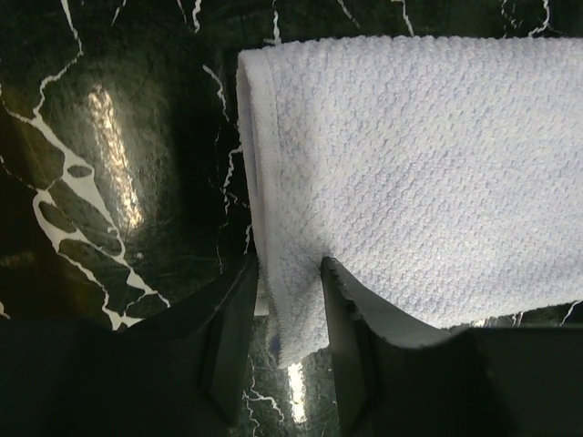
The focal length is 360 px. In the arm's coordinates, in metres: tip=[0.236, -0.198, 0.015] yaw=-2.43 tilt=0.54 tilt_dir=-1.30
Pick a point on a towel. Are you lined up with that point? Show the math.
Towel: at (417, 161)
Going straight down, the gripper lands at: (288, 267)
Gap right in the image ~ 0.048 m
Gap up in the image ~ 0.045 m
Image right, in the arm's axes = (cos(yaw), sin(yaw)) = (cos(-2.43), sin(-2.43)) = (-0.757, -0.653)
Image up, in the arm's axes = (-sin(yaw), cos(yaw)) = (0.653, -0.757)
Move = gap right * image right + gap up * image up = 0.048 * (-0.757, -0.653) + 0.045 * (0.653, -0.757) = (-0.007, -0.065) m
Target = tip + move = (0.236, -0.198) + (-0.007, -0.065) = (0.229, -0.263) m
Length of the move = sqrt((-0.007)**2 + (-0.065)**2) = 0.065 m
Lined up (within 0.02 m)? 0.065 >= 0.02, so no
